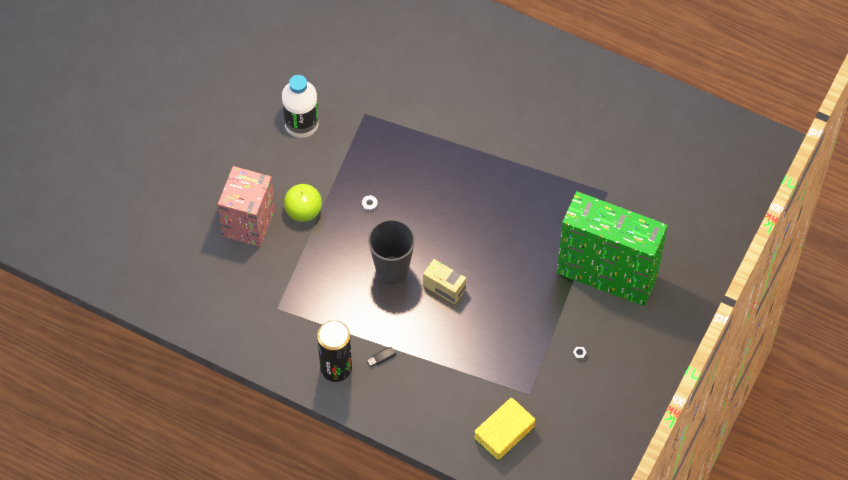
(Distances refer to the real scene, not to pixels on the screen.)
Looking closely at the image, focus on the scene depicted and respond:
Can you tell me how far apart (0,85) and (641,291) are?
1197 mm

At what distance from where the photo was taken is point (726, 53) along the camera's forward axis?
17.079 ft

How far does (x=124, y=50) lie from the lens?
4193 mm

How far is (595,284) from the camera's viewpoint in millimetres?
3960

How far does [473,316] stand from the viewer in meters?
3.95

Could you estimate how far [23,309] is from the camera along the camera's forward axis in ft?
16.10

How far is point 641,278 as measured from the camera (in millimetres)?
3874

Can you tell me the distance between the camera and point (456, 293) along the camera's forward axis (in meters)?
3.93

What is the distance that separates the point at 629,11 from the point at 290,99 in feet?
4.73

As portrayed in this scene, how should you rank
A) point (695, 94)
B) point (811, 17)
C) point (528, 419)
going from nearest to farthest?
point (528, 419), point (695, 94), point (811, 17)

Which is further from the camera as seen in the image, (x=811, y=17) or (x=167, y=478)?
(x=811, y=17)

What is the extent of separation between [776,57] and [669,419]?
1863 millimetres

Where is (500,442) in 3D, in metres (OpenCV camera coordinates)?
(0.124, 0.328, 3.802)

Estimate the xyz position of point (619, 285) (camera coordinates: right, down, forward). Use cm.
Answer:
(32.8, 7.6, 392.7)

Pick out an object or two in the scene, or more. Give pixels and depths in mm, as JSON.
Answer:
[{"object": "cup", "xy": [391, 250], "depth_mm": 3979}, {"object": "sponge", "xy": [504, 429], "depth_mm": 3812}]

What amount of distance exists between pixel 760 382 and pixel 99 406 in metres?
1.36

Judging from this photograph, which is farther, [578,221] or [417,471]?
[417,471]

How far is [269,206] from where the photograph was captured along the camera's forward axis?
3.99m
